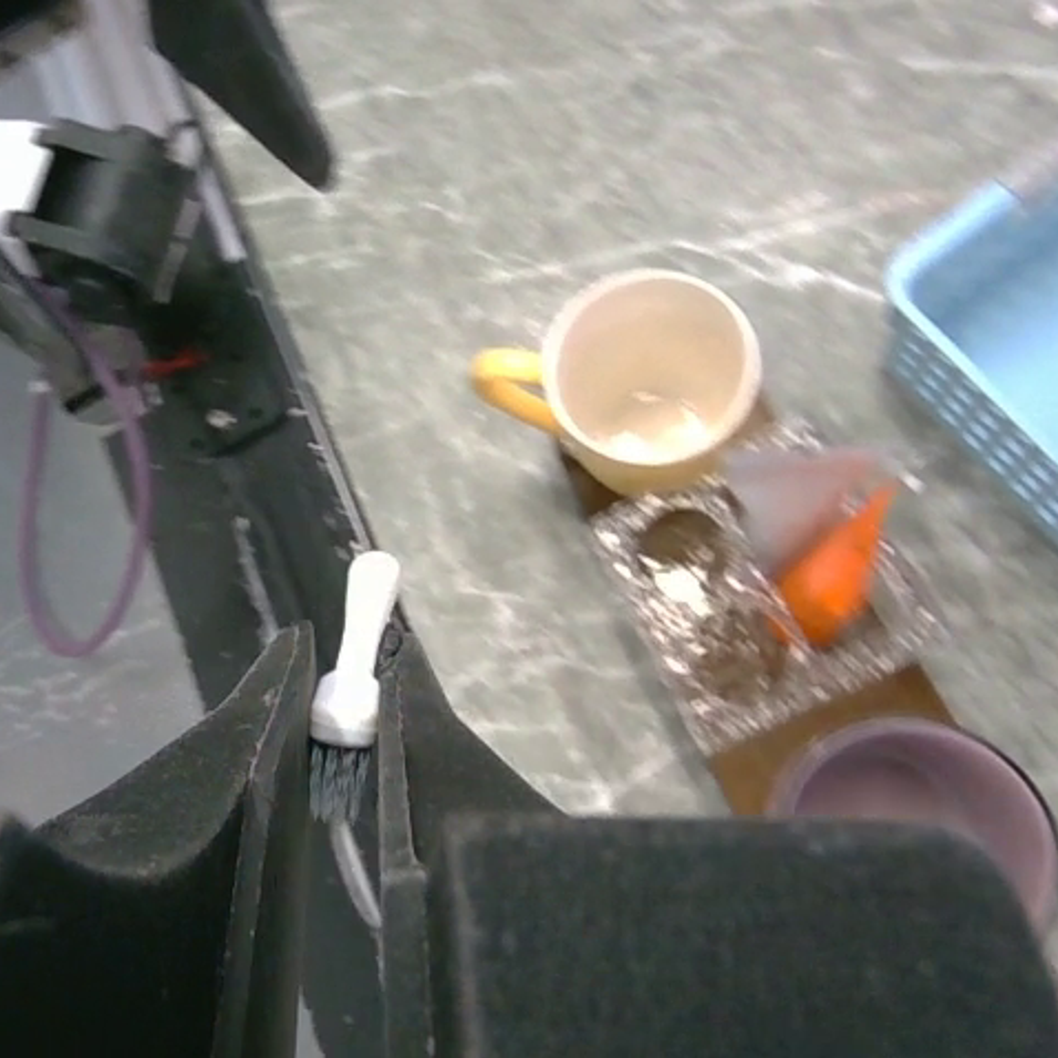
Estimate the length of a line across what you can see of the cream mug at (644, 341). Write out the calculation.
Actual span ≈ 8.5 cm
Opposite edges: (567, 451), (690, 277)
Span in pixels = √((690 − 567)² + (451 − 277)²) = 213 px
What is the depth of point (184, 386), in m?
0.584
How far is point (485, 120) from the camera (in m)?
0.574
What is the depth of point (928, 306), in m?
0.442
